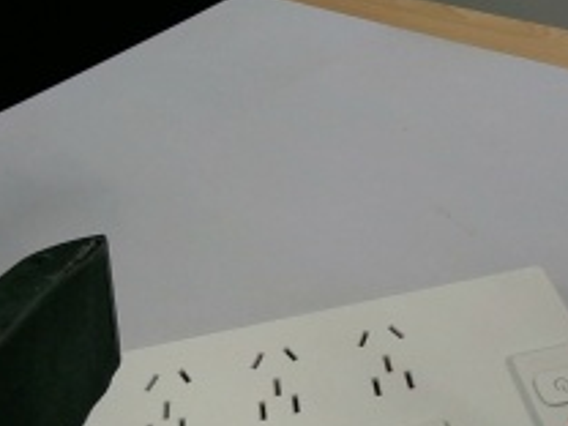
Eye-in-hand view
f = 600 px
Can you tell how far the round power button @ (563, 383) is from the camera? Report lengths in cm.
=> 20.4 centimetres
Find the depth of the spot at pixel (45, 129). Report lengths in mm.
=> 480 millimetres
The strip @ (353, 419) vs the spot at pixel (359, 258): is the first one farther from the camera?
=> No
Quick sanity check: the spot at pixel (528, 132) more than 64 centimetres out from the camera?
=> No
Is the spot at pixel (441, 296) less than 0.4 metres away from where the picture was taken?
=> Yes
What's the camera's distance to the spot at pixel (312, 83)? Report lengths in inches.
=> 18.1 inches
